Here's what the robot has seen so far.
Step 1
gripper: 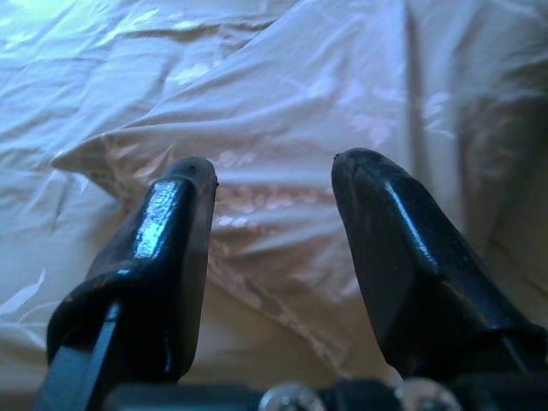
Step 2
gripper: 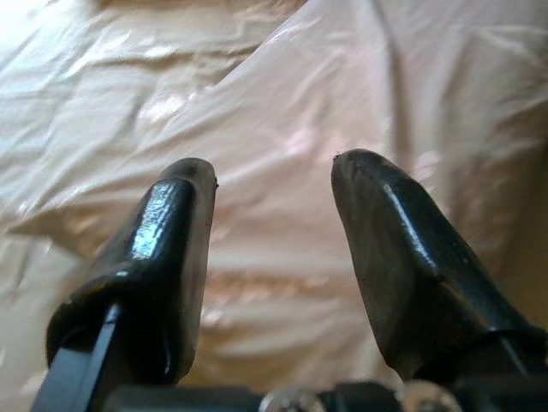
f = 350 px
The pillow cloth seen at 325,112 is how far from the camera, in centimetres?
35.3 cm.
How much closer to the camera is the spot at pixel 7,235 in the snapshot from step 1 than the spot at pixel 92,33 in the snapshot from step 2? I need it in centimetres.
26.0 cm.
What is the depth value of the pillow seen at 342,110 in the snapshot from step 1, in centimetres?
33.3 cm.
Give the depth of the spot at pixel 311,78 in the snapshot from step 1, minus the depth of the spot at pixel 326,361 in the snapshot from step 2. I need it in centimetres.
15.5 cm.
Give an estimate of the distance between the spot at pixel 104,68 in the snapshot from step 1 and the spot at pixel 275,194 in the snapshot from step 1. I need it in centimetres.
48.4 cm.
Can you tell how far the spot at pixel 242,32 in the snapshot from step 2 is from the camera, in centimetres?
62.4 cm.
